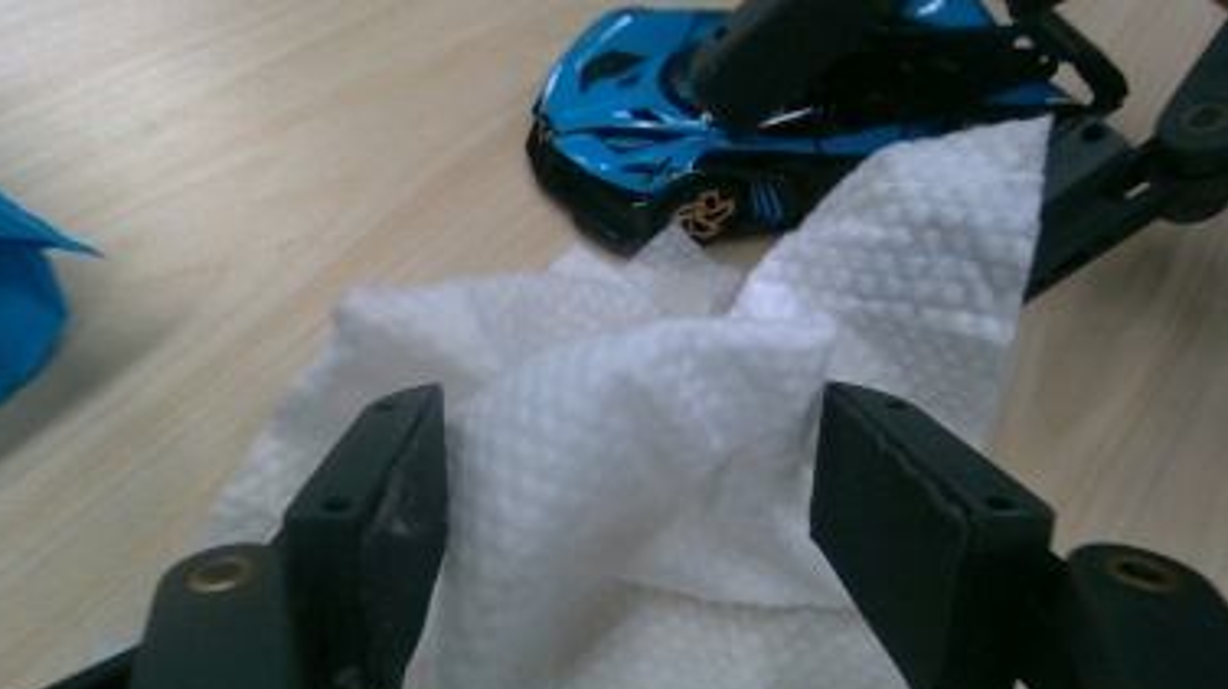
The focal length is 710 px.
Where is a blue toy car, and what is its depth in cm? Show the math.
Location: (651, 158)
Endpoints: (530, 133), (1094, 113)
Size in pixels = √((1094 − 530)² + (133 − 113)²) = 564 px
Physical size ≈ 14.4 cm
Distance from the camera = focal length × physical size / size in pixels = 710 × 14.4 / 564 = 18.1 cm
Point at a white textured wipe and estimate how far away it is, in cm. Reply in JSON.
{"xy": [651, 648], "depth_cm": 9.9}
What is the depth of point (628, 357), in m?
0.09
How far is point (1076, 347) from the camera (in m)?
0.18
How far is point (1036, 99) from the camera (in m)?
0.18
